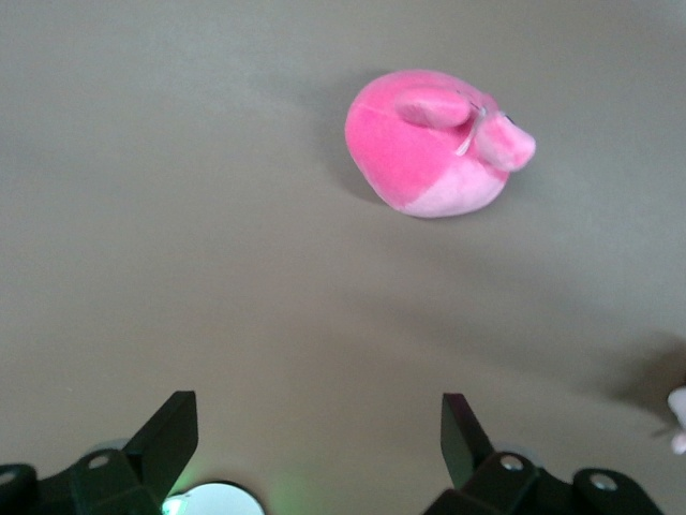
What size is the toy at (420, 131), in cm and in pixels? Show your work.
Actual size ≈ 16.9 cm
Endpoints: (372, 83), (490, 201)
Apparent size = √((490 − 372)² + (201 − 83)²) = 167 px
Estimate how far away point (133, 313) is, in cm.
57.8
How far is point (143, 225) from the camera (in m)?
0.545
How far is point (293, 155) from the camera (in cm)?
51.3
